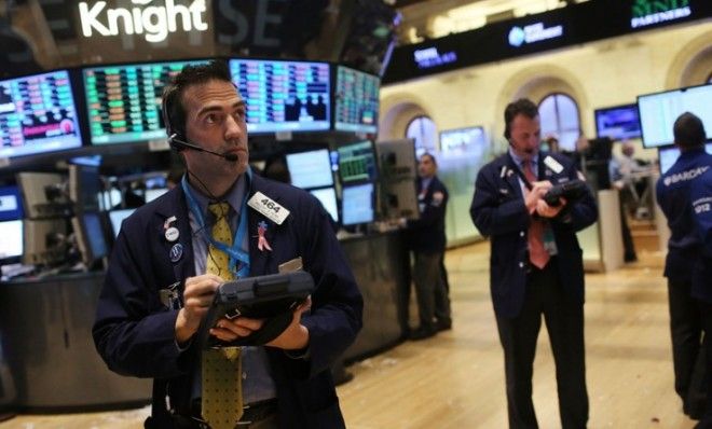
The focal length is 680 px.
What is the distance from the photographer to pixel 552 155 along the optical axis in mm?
3273

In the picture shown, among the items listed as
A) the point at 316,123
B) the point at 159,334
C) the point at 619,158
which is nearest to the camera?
the point at 159,334

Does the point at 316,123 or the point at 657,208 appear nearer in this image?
the point at 316,123

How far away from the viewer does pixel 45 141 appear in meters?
5.60

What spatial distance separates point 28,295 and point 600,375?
4.15m

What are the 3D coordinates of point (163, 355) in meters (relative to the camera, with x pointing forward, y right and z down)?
(1.32, -0.37, 0.27)

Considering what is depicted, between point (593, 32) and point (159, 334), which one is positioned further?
point (593, 32)

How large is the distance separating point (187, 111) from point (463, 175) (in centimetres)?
1153

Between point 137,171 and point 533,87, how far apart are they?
1141cm

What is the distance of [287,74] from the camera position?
616 centimetres

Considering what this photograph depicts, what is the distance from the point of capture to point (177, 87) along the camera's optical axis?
1.48 meters

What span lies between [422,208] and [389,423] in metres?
2.84

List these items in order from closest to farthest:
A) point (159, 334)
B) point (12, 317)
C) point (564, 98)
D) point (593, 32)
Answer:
point (159, 334)
point (12, 317)
point (593, 32)
point (564, 98)

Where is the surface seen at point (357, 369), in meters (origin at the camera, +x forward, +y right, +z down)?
(5.47, 0.01, 1.24)

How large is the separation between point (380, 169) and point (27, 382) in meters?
3.72

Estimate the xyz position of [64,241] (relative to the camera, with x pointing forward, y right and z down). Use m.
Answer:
(5.45, -2.33, 0.22)

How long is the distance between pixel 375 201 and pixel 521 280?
12.7 ft

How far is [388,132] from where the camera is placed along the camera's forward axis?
1989 cm

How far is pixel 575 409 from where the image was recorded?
10.4ft

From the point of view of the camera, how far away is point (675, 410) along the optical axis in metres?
3.91

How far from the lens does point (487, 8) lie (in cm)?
1677

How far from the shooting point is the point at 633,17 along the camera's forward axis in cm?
847

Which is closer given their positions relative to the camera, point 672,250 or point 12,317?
point 672,250
